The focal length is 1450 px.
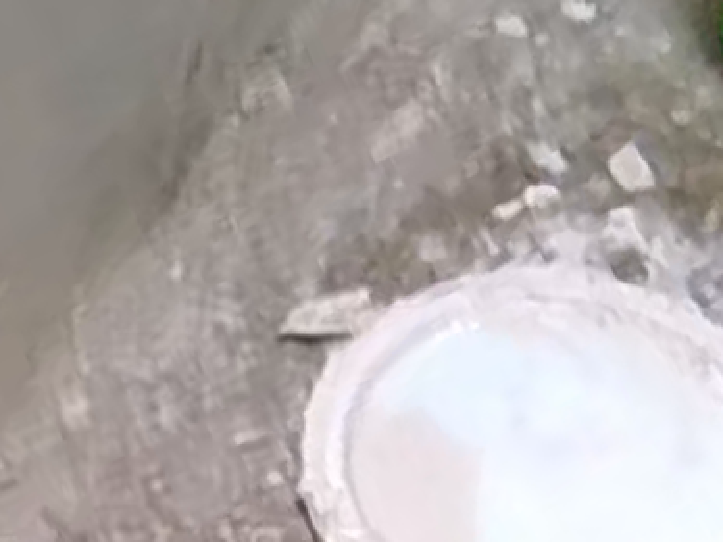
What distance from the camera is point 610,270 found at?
58.5cm

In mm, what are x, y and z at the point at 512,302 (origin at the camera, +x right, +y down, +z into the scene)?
(59, 12, 564)

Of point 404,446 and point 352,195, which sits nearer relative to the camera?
point 404,446

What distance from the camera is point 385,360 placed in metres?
0.538

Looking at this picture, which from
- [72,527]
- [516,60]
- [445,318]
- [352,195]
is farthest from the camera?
[516,60]

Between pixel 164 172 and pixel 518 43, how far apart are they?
19.5 centimetres

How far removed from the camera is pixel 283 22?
686 mm

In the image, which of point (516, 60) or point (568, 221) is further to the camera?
point (516, 60)

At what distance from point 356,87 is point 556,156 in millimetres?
99

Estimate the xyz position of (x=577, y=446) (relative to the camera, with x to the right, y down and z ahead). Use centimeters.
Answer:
(7.7, 6.3, 51.3)

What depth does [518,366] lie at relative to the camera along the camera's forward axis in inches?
21.26

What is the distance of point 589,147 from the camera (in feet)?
2.118

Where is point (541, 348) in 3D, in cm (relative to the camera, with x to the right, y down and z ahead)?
(6.8, 2.9, 54.7)

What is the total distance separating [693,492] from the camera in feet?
1.625

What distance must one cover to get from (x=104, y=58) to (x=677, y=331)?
0.773 feet

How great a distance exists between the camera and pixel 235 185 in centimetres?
62.2

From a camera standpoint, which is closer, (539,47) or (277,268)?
(277,268)

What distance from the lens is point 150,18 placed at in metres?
0.552

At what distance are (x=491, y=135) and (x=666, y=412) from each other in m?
0.177

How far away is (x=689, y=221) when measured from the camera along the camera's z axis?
608 millimetres

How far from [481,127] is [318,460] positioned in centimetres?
20.8

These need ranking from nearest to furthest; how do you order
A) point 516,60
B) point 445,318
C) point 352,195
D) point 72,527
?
point 72,527 → point 445,318 → point 352,195 → point 516,60

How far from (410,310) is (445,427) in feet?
0.190
